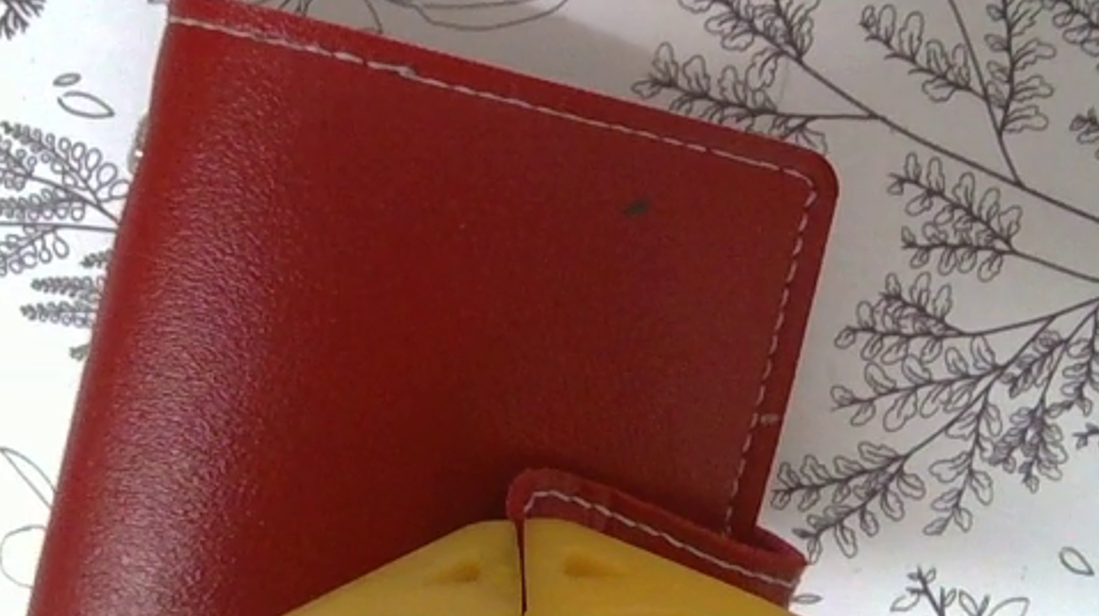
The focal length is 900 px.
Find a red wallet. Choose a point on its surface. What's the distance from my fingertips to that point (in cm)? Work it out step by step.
Where the fingertips would meet: at (521, 566), depth ≈ 9.3 cm
Red wallet: at (419, 276), depth ≈ 9.1 cm
Forward = object depth - fingertip depth = 9.1 - 9.3 = -0.2 cm
Right of the fingertips ≈ -1.0 cm
Down from the fingertips ≈ -3.0 cm
Straight-line distance = √(forward² + right² + down²) = √((-0.2)² + (-1.0)² + (-3.0)²) = 3.2 cm
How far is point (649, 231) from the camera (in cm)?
9.4
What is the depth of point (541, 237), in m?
0.092
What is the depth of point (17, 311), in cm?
10.4
